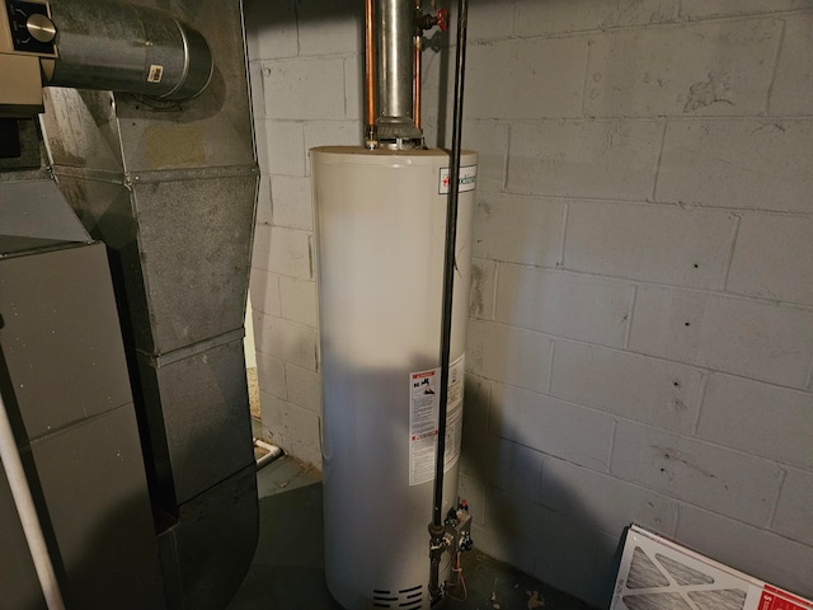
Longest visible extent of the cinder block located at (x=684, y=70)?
1.2 feet

